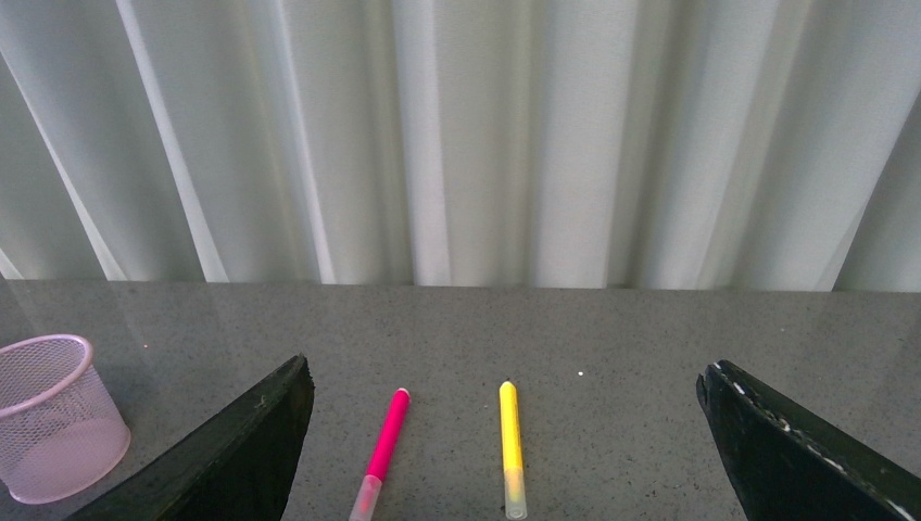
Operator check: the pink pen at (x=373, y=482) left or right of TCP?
With respect to the fingers, the pink pen at (x=373, y=482) is located on the left.

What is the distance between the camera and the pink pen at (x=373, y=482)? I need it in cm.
The pink pen at (x=373, y=482) lies at roughly 36.6 centimetres from the camera.

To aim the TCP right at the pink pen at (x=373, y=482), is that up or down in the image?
To be aimed dead at the pink pen at (x=373, y=482), I should move in my camera view down.

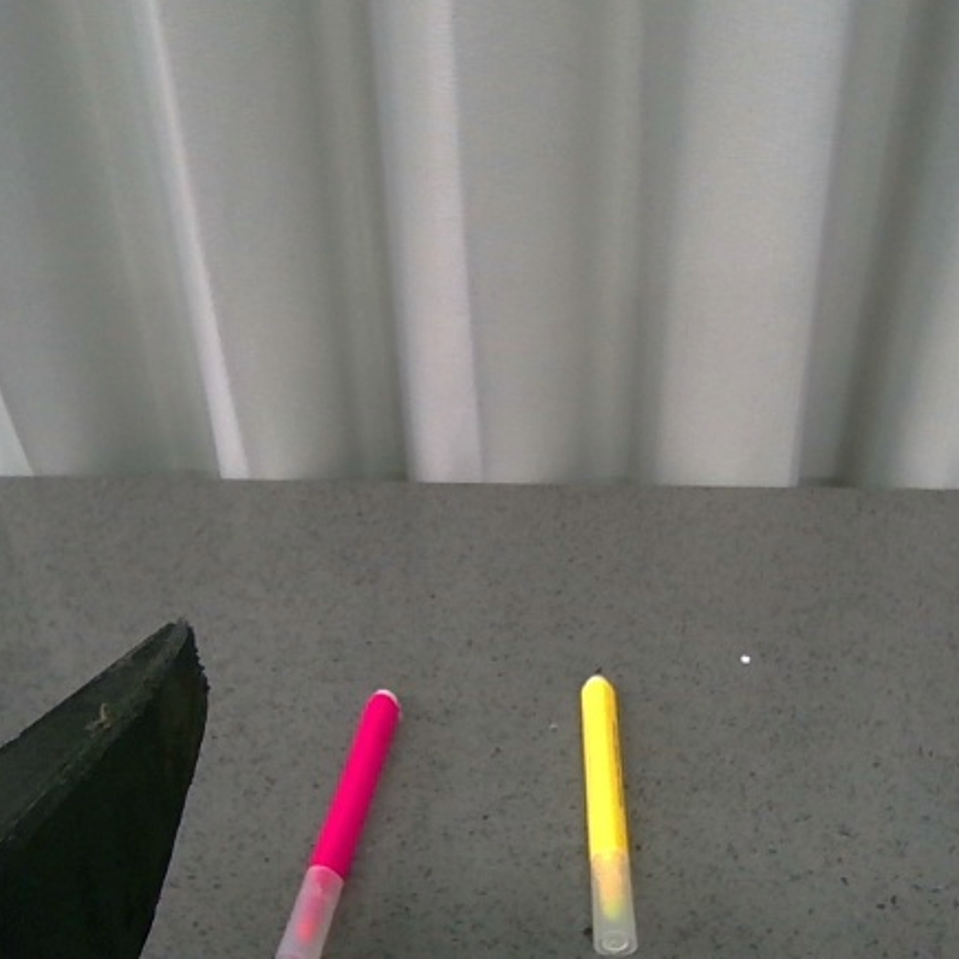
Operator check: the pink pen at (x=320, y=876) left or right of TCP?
With respect to the fingers, the pink pen at (x=320, y=876) is located on the left.

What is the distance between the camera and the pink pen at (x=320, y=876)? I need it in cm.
The pink pen at (x=320, y=876) lies at roughly 36.7 centimetres from the camera.

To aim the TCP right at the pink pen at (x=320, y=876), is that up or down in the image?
To be aimed dead at the pink pen at (x=320, y=876), I should move in my camera view down.

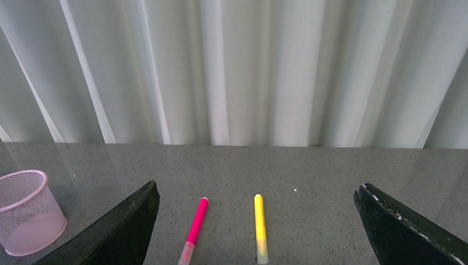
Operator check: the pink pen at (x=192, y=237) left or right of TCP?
With respect to the fingers, the pink pen at (x=192, y=237) is located on the left.

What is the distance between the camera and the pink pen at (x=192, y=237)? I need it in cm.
The pink pen at (x=192, y=237) lies at roughly 37.6 centimetres from the camera.

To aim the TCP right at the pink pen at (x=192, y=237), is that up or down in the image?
To be aimed dead at the pink pen at (x=192, y=237), I should move in my camera view down.

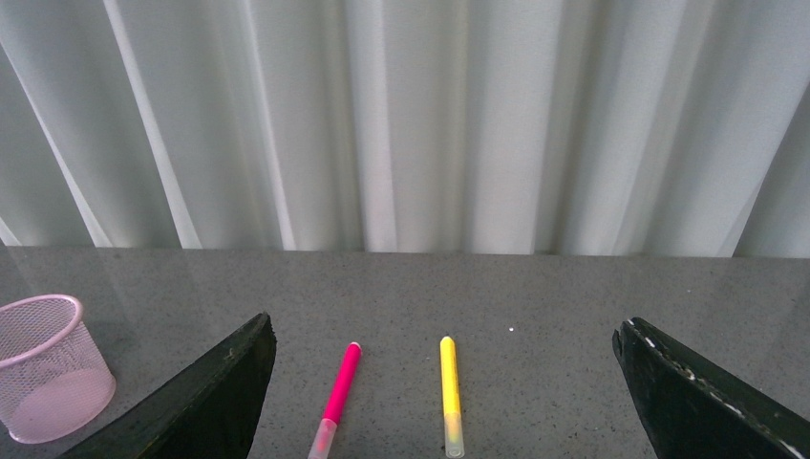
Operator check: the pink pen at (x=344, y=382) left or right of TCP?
With respect to the fingers, the pink pen at (x=344, y=382) is located on the left.

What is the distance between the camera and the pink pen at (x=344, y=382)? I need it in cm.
The pink pen at (x=344, y=382) lies at roughly 40.6 centimetres from the camera.

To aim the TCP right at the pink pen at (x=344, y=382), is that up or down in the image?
To be aimed dead at the pink pen at (x=344, y=382), I should move in my camera view down.

